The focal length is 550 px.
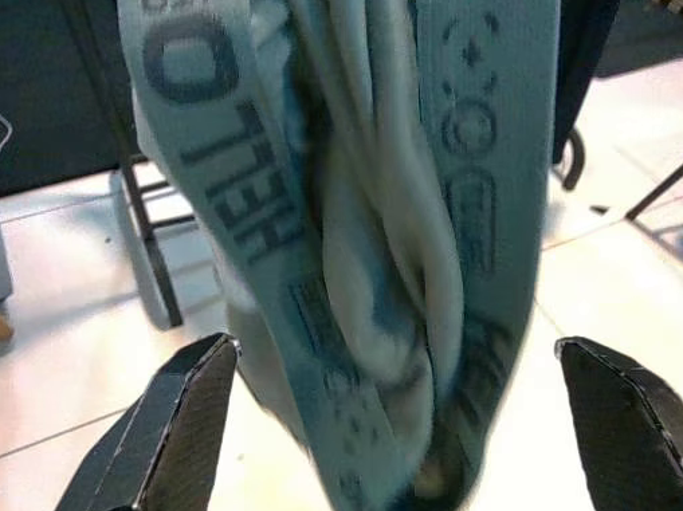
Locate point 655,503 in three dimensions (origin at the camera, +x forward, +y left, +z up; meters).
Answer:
(0.072, -0.044, -0.035)

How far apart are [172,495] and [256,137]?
0.067 metres

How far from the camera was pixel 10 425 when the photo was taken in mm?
845

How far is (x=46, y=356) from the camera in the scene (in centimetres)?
91.5

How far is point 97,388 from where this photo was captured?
88.3cm

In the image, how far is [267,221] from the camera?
0.117 m

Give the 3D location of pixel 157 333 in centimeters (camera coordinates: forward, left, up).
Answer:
(94.6, 31.8, -13.5)

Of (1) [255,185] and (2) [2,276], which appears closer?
(1) [255,185]

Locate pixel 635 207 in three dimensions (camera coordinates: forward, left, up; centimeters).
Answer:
(116.8, -65.1, 10.8)

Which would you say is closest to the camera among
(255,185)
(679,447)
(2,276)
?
(679,447)

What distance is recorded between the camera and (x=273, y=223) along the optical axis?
0.384 feet

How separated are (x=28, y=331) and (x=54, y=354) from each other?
6.9 centimetres

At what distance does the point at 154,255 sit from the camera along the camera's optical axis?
36.14 inches

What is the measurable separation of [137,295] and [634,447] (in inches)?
39.53

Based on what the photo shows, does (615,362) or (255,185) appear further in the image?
(255,185)

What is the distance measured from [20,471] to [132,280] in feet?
1.164

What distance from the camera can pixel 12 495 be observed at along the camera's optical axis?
78.3cm

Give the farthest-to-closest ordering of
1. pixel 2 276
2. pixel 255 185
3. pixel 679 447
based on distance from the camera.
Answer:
pixel 2 276
pixel 255 185
pixel 679 447

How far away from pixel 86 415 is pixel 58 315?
202 millimetres

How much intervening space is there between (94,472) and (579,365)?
0.084 metres

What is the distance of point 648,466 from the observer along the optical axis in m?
0.075

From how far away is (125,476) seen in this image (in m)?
0.070

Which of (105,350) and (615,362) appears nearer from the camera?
(615,362)
